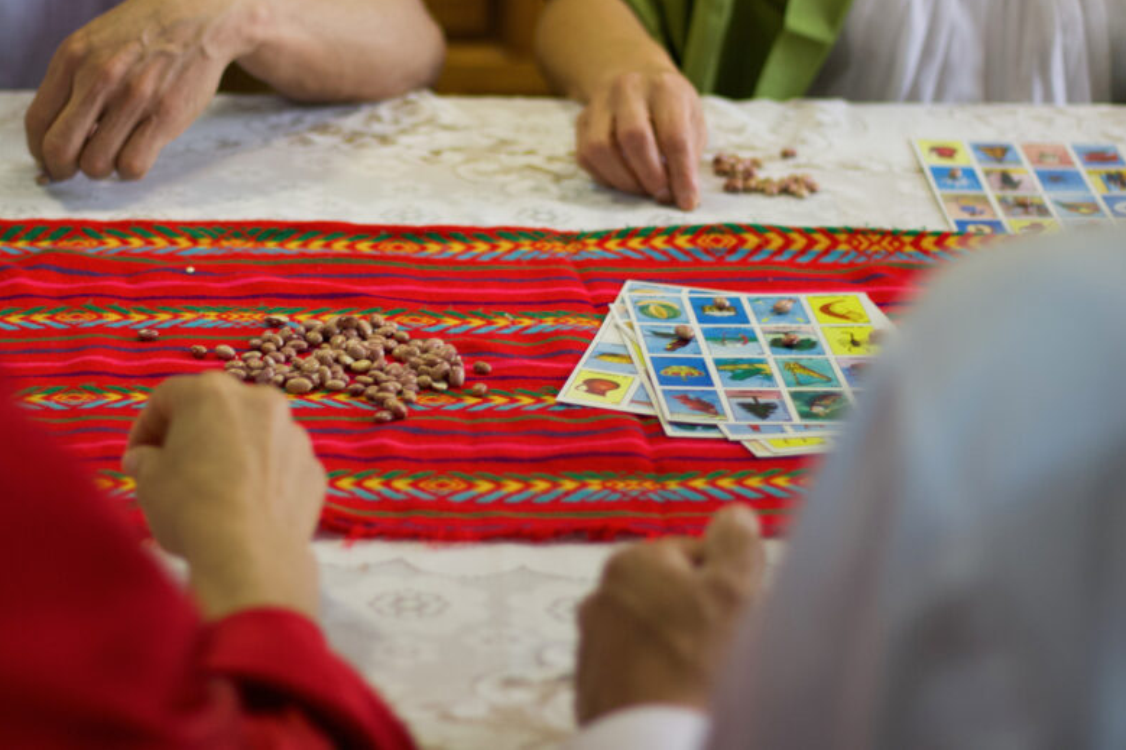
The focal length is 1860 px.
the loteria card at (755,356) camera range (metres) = 1.018
